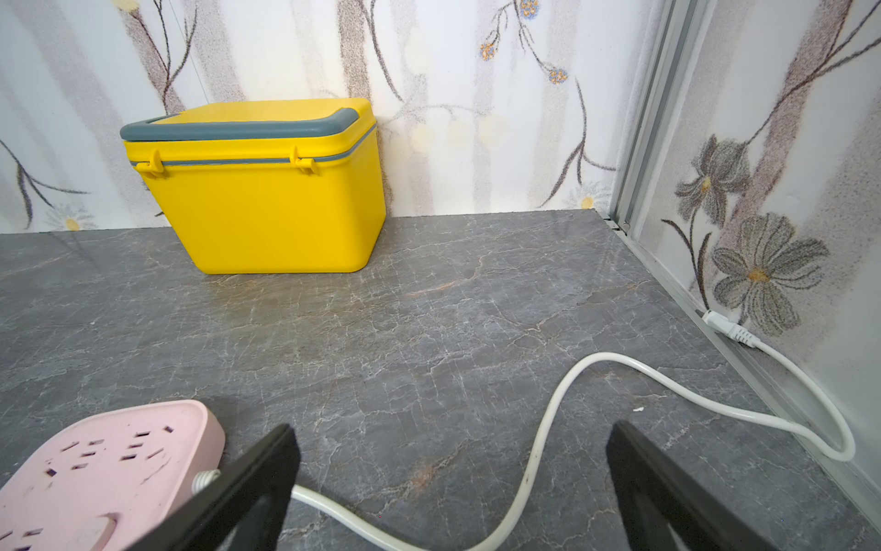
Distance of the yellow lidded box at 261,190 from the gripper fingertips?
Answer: About 12.1in.
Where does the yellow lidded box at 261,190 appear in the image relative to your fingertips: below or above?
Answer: Above.
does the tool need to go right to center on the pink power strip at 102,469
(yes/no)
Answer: No.
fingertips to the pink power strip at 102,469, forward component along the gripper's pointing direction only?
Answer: About 1.8in.
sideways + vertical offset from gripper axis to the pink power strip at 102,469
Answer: Left by 7.8in, down by 3.4in.
